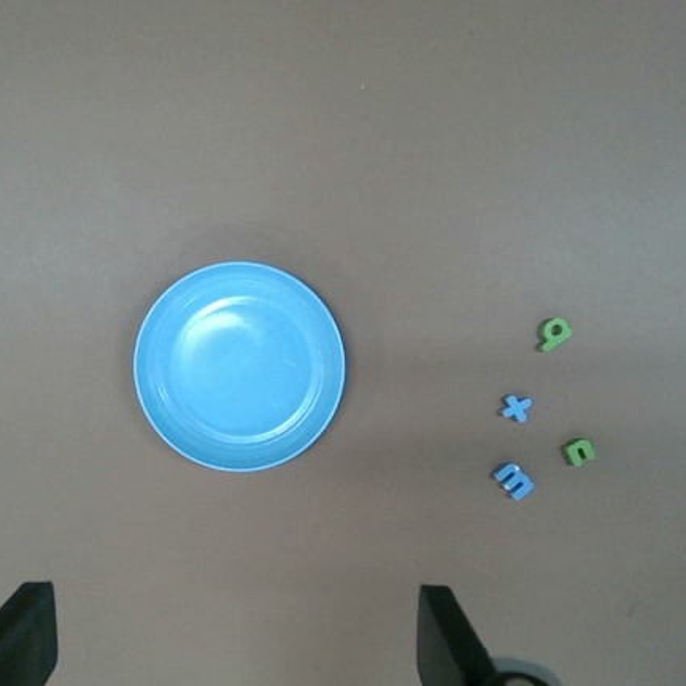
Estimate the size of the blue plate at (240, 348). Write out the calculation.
Actual span ≈ 19.8 cm
Opposite edges: (238, 262), (238, 470)
Span in pixels = 470 - 262 = 208 px
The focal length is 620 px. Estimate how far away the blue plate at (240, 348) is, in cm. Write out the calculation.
Depth = focal length · actual span / span in pixels = 620 · 19.8 / 208 = 59.0 cm
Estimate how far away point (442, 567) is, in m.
0.638
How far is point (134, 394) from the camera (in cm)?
61.0
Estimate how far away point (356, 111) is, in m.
0.575
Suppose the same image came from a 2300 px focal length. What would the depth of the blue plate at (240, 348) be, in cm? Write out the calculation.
Depth = focal length · actual span / span in pixels = 2300 · 19.8 / 208 = 218.9 cm
